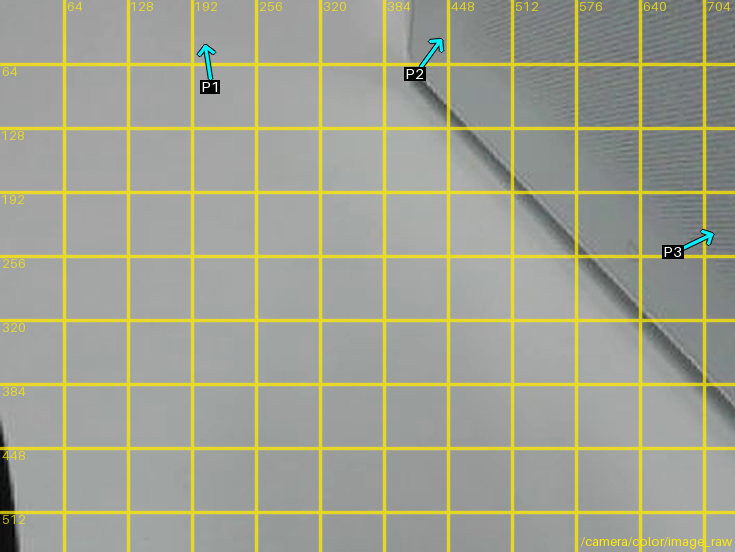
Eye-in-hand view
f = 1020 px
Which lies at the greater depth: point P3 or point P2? The farther one is point P2.
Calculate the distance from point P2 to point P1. Looks like 13.6 centimetres.
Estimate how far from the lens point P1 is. The camera is 55.3 centimetres from point P1.
